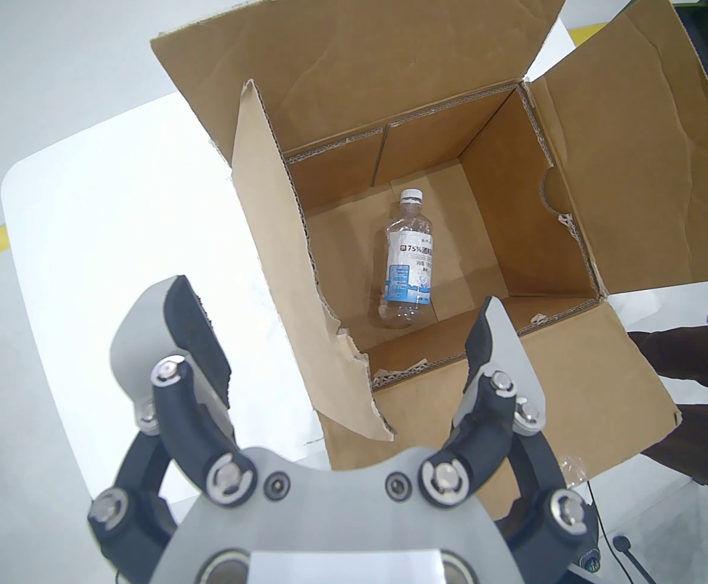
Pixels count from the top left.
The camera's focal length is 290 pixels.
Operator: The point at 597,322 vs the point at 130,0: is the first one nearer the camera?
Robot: yep
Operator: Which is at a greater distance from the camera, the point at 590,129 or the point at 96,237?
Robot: the point at 96,237
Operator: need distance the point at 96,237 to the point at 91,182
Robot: approx. 8.6 cm
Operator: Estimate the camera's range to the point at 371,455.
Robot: approx. 23.5 cm
